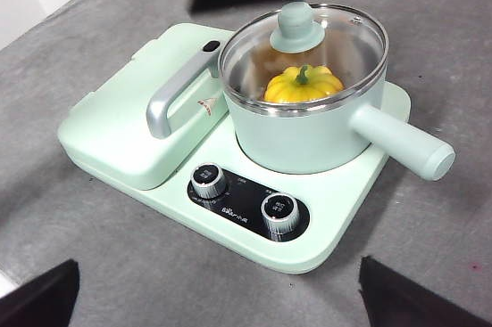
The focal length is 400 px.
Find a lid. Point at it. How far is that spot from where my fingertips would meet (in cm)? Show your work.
Where the fingertips would meet: pixel (221, 271), depth ≈ 12.3 cm
Lid: pixel (304, 42), depth ≈ 35.9 cm
Ahead = object depth - fingertip depth = 35.9 - 12.3 = 23.6 cm
Right of the fingertips ≈ 7.6 cm
Down from the fingertips ≈ -14.8 cm
Distance = sqrt(ahead^2 + right^2 + down^2) = sqrt(23.6^2 + 7.6^2 + (-14.8)^2) = 28.9 cm
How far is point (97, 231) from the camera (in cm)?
48.8
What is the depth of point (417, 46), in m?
0.566
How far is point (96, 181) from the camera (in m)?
0.544
